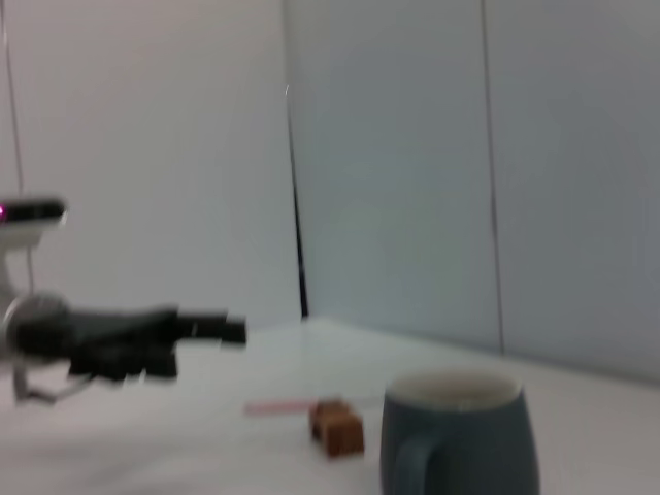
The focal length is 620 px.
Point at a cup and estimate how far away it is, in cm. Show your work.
Location: (457, 427)
Opposite edges: (382, 433), (531, 433)
Apparent size = 531 − 382 = 149 px
Real size ≈ 8.3 cm
Depth = focal length × real size ÷ apparent size = 620 × 8.3 ÷ 149 = 34.5 cm
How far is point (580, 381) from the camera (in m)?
0.648
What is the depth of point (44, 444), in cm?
54.9
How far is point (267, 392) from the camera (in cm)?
66.6
